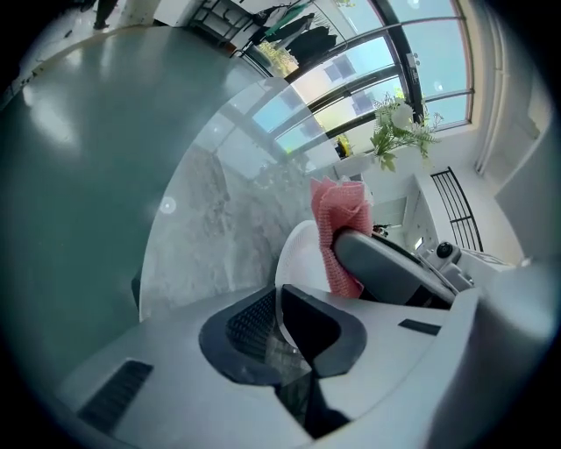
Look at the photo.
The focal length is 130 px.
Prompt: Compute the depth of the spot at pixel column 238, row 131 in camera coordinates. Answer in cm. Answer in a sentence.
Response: The spot at pixel column 238, row 131 lies at roughly 12.6 cm from the camera.

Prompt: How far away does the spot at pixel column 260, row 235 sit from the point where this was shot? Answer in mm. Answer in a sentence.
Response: From where the picture was taken, the spot at pixel column 260, row 235 is about 124 mm away.

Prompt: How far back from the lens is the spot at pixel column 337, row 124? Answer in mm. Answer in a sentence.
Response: From where the picture was taken, the spot at pixel column 337, row 124 is about 2664 mm away.

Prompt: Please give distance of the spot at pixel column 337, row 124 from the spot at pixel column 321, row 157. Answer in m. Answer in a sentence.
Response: A straight line from the spot at pixel column 337, row 124 to the spot at pixel column 321, row 157 would be 3.476 m long.

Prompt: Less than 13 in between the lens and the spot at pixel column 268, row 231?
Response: yes

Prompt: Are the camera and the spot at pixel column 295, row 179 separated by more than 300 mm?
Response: no

